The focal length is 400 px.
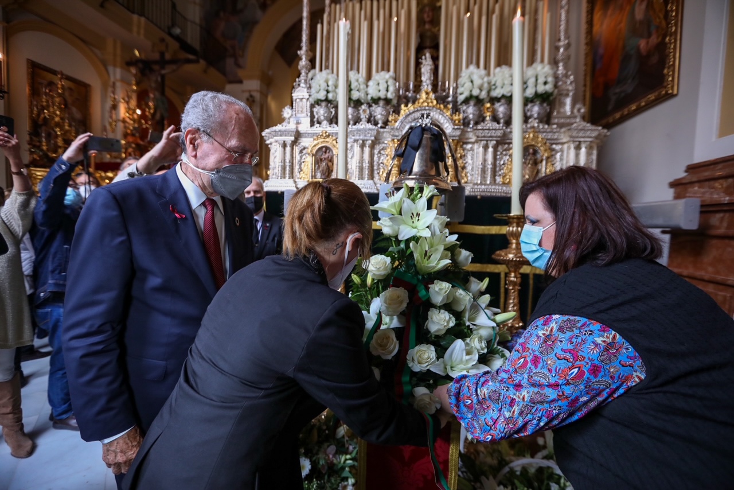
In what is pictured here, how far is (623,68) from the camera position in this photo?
4.46 meters

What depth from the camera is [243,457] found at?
1.00m

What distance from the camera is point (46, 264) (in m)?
2.77

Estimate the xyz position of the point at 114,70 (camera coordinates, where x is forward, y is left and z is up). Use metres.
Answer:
(8.01, 5.02, 3.48)

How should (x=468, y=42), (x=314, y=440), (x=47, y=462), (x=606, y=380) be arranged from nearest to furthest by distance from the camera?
(x=606, y=380) < (x=314, y=440) < (x=47, y=462) < (x=468, y=42)

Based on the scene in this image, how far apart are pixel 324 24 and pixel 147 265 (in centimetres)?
497

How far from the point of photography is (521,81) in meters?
1.54

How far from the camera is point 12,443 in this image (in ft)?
7.84

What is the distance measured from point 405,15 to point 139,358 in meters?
5.20

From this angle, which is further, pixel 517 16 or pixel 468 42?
pixel 468 42

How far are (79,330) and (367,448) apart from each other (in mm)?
976

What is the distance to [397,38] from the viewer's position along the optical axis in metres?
5.19

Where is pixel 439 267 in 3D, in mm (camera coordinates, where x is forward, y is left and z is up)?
(1100, -198, -62)

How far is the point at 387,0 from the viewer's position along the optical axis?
16.9ft

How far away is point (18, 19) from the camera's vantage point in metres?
5.91

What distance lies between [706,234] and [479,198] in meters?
1.56

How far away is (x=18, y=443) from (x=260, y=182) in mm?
2308

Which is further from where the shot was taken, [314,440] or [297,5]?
[297,5]

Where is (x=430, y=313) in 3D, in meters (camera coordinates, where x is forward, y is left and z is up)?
(1.09, -0.17, -0.18)

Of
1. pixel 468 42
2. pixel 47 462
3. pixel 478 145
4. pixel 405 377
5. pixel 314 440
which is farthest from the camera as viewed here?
pixel 468 42

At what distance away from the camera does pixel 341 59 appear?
168 centimetres

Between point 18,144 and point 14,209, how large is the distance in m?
0.53
